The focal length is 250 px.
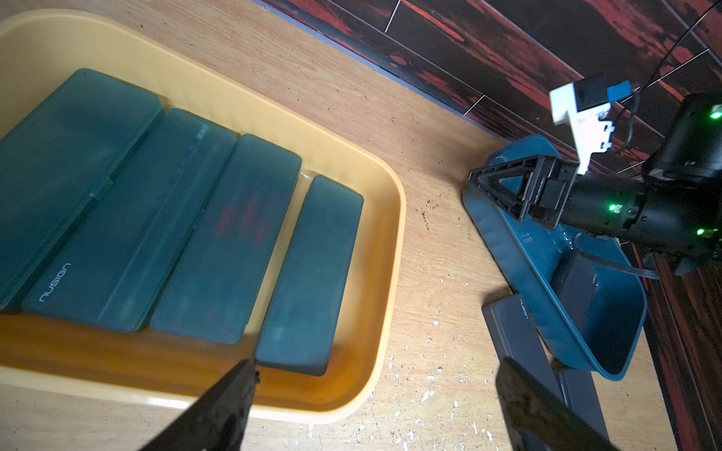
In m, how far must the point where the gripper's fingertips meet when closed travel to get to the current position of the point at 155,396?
0.156

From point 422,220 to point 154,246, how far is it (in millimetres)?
322

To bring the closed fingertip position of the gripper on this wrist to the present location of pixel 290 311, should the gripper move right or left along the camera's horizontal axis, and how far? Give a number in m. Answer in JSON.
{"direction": "left", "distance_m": 0.077}

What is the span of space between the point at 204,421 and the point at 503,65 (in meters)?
0.571

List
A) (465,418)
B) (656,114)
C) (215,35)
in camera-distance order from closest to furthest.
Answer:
(465,418) → (215,35) → (656,114)

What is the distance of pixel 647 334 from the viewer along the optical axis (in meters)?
0.579

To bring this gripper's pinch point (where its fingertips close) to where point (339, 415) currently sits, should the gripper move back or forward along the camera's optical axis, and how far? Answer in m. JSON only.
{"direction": "forward", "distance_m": 0.101}

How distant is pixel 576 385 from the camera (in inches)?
15.07

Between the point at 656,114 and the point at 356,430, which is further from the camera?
the point at 656,114

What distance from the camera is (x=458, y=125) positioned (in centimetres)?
52.3

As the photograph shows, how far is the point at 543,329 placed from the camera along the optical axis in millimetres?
390

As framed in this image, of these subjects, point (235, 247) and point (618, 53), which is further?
point (618, 53)

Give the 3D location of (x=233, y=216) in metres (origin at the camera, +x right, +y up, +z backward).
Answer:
(-0.135, 0.011, -0.250)

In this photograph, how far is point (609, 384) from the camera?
459 millimetres

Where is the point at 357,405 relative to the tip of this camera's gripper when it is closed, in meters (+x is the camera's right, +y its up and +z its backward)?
(-0.010, -0.084, -0.109)

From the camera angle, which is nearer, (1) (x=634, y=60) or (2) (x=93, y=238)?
(2) (x=93, y=238)

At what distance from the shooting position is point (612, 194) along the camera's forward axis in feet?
0.779

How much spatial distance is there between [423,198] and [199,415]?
37.9 centimetres

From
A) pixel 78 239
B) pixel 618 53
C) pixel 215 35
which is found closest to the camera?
pixel 78 239

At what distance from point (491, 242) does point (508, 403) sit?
0.352m

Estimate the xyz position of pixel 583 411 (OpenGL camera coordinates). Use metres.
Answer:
(0.314, -0.253, -0.370)

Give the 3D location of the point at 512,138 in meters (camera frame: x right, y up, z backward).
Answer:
(0.332, 0.193, -0.587)

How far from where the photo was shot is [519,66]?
44.6cm

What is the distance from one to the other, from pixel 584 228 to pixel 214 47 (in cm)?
49.3

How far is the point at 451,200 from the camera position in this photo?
0.436m

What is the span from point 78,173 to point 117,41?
118mm

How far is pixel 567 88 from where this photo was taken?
0.818 ft
